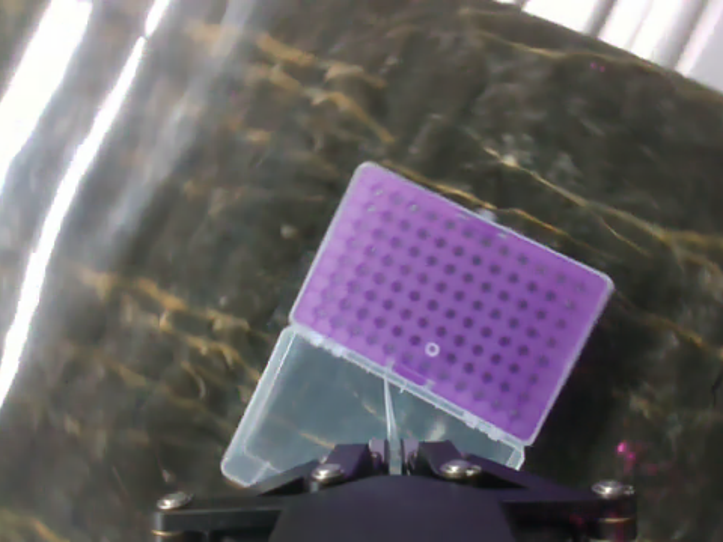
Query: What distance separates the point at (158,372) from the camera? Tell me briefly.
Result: Measured from the camera, the point at (158,372) is 14.7 inches away.
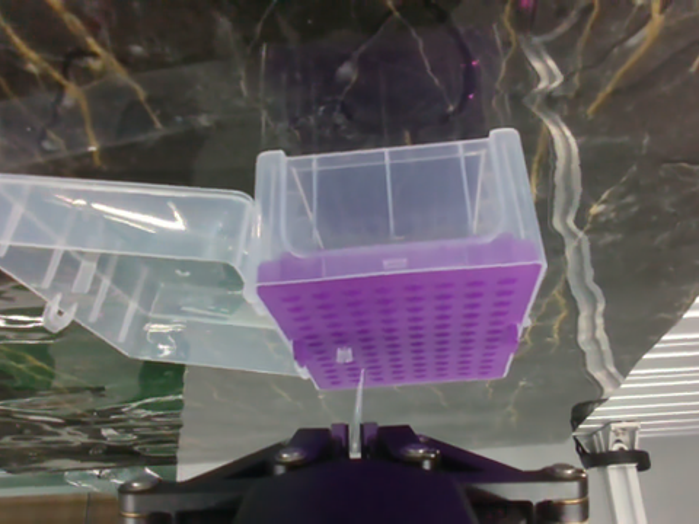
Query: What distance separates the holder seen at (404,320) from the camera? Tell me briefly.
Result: Measured from the camera, the holder seen at (404,320) is 8.4 inches away.
